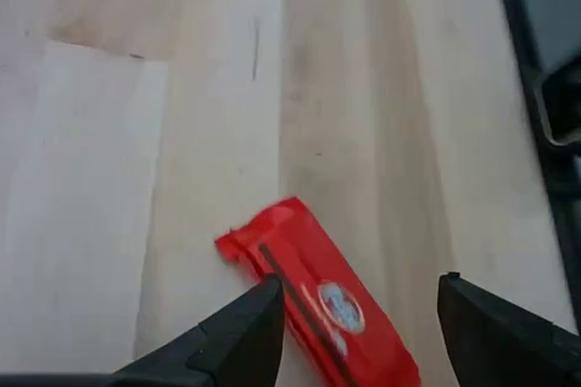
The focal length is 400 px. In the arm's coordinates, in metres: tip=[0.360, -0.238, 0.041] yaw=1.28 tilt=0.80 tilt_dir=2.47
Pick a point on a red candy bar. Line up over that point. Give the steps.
Red candy bar: at (322, 319)
Going straight down, the gripper lands at: (328, 307)
Offset right in the image ≈ -0.002 m
Offset up in the image ≈ -0.004 m
Image right, in the arm's axes = (cos(yaw), sin(yaw)) = (cos(1.28), sin(1.28)) = (0.287, 0.958)
Image up, in the arm's axes = (-sin(yaw), cos(yaw)) = (-0.958, 0.287)
Move = offset right × image right + offset up × image up = -0.002 × (0.287, 0.958) + (-0.004) × (-0.958, 0.287) = (0.003, -0.003) m
New position = tip + move = (0.360, -0.238) + (0.003, -0.003) = (0.363, -0.241) m
Length of the move = √(0.003² + (-0.003)²) = 0.004 m
Lined up before the move (within 0.02 m)? 0.004 < 0.02, so yes
